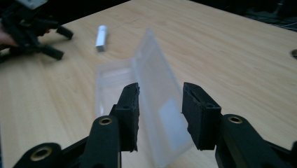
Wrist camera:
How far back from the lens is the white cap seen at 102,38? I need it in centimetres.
The white cap seen at 102,38 sits about 37.1 centimetres away.
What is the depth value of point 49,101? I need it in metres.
It's roughly 0.273 metres from the lens.
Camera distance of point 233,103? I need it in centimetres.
About 24.1 centimetres from the camera.
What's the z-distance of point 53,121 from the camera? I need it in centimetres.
Looks like 24.3 centimetres.
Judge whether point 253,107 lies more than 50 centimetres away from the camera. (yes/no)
no
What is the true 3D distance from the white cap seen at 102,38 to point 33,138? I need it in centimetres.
~24.9 centimetres
